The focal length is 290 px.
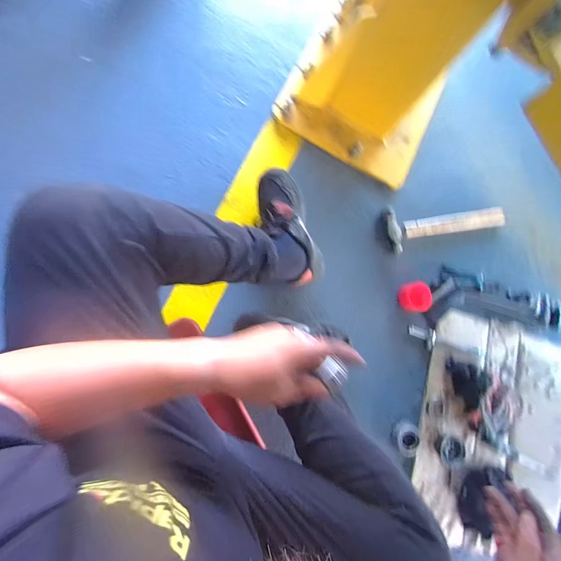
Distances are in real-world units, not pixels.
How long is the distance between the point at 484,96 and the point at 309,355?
27.06 inches

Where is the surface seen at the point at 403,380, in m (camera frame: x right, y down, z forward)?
(0.313, 0.253, 0.730)

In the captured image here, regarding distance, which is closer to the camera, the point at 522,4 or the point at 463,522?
the point at 522,4

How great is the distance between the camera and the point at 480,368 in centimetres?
76.1

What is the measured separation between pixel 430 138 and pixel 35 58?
997mm

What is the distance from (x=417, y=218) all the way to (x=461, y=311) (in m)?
0.277

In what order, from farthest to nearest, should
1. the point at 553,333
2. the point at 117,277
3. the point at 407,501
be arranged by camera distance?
the point at 553,333 > the point at 407,501 > the point at 117,277

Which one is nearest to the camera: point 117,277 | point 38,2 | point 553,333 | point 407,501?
point 117,277

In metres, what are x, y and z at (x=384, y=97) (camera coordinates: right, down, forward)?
(0.243, -0.426, 0.671)

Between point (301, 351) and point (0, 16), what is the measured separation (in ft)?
3.320

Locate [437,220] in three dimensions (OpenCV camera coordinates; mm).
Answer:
(427, -163, 781)

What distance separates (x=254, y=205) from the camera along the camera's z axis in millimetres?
692

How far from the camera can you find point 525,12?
44.2 cm

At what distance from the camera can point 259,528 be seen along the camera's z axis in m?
0.378

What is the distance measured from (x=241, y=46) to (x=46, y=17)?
1.497ft

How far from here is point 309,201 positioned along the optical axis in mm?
768

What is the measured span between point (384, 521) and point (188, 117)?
906 millimetres

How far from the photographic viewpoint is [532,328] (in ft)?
2.654

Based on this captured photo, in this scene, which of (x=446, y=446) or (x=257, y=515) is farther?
(x=446, y=446)

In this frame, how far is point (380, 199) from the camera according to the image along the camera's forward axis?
2.484 feet

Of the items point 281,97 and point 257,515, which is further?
point 281,97

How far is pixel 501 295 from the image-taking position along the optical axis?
802 millimetres

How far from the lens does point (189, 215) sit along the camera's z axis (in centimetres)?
46.0
